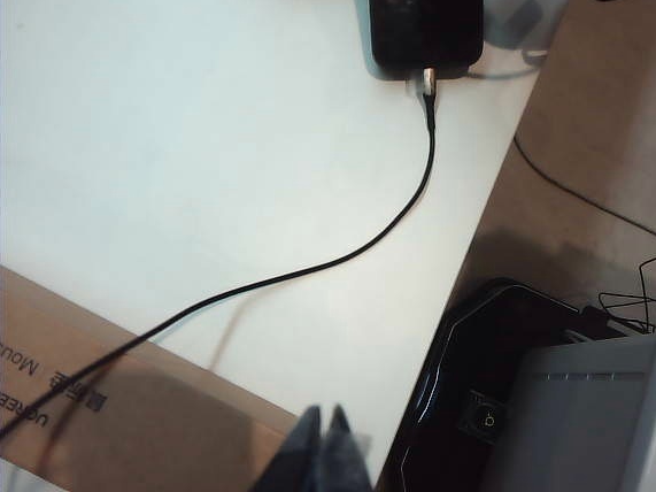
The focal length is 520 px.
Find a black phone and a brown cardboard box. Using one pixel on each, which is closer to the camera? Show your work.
Black phone: at (426, 17), depth ≈ 36.9 cm
Brown cardboard box: at (155, 423), depth ≈ 26.0 cm
Comparison: 26.0 < 36.9
Closer to the camera: brown cardboard box
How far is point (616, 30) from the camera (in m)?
1.313
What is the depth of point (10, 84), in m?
0.350
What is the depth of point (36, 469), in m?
0.247
